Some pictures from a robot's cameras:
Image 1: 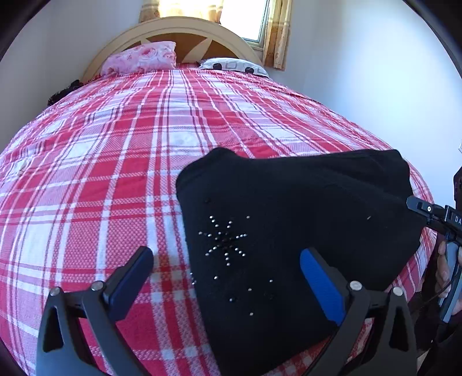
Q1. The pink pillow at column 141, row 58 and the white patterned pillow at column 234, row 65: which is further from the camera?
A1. Looks like the white patterned pillow.

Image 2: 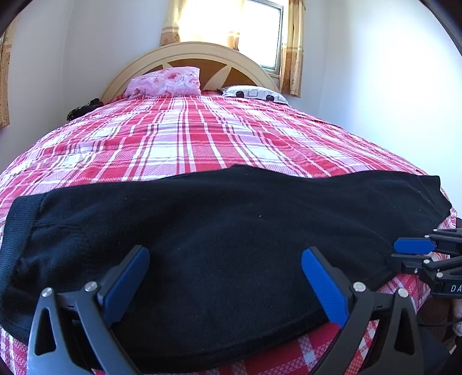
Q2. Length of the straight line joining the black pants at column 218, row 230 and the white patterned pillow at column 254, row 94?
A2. 150.7 cm

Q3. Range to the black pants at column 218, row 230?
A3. That's 12.1 cm.

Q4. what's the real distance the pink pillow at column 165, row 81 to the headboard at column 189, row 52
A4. About 60.0 cm.

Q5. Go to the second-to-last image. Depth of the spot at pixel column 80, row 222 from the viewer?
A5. Roughly 11.3 cm from the viewpoint.

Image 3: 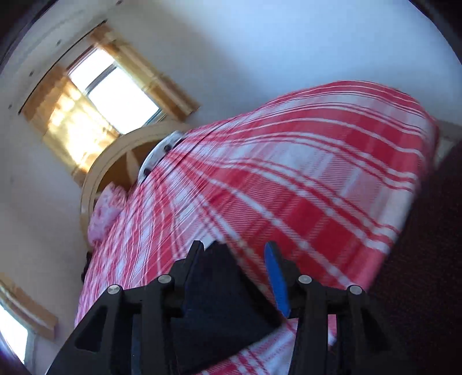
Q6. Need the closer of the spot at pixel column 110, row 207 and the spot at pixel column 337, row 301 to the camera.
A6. The spot at pixel column 337, row 301 is closer.

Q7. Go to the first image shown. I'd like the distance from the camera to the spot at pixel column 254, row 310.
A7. Its depth is about 8.6 cm.

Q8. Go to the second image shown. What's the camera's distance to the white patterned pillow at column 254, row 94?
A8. Approximately 137.9 cm.

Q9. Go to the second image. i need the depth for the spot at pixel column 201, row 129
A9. Close to 37.4 cm.

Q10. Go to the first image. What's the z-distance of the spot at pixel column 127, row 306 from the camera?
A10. About 6.7 cm.

